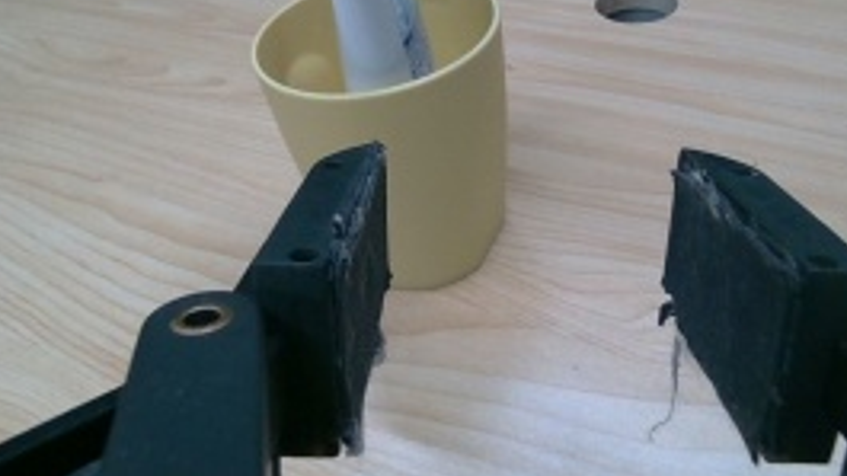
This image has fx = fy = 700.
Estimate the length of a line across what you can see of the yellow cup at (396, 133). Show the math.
Physical span ≈ 7.5 cm
Edge pixels: (291, 152), (505, 115)
Span in the image = √((505 − 291)² + (152 − 115)²) = 217 px
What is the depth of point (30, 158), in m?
0.387
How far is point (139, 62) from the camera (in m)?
0.453
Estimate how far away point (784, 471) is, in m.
0.209
